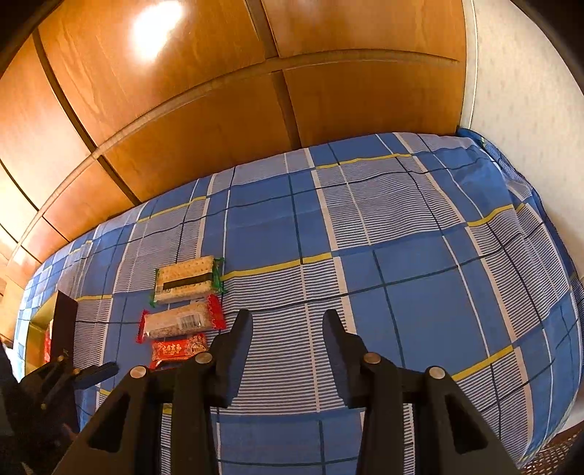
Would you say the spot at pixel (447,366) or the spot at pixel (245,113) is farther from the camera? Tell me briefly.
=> the spot at pixel (245,113)
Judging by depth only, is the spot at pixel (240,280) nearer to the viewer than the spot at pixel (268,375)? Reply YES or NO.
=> NO
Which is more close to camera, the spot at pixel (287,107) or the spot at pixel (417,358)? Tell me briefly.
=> Looks like the spot at pixel (417,358).
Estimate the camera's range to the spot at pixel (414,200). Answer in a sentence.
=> I'd say 247 mm.
